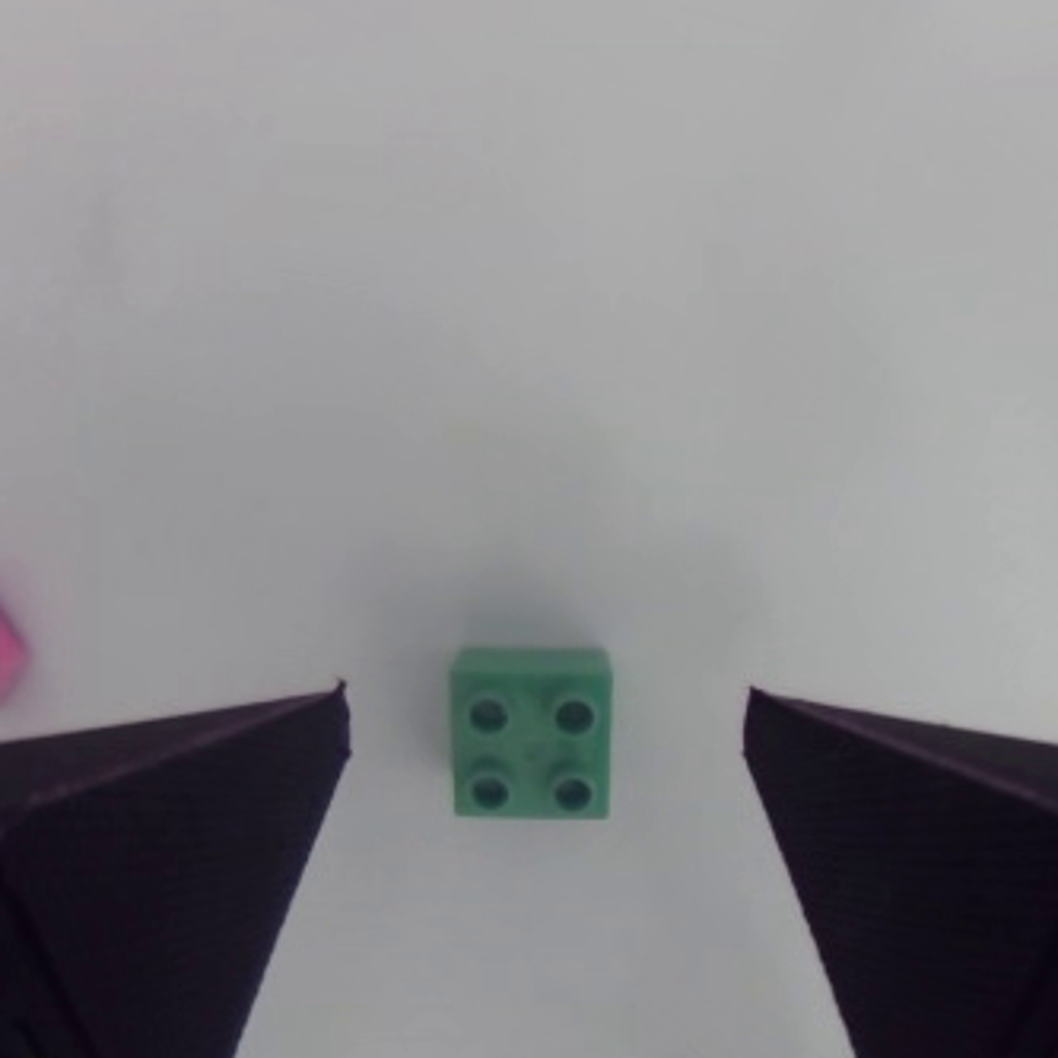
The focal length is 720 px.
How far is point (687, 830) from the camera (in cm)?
15.6
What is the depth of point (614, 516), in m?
0.15
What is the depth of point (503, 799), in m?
0.13
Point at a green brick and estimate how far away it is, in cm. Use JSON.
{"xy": [532, 729], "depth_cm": 13.4}
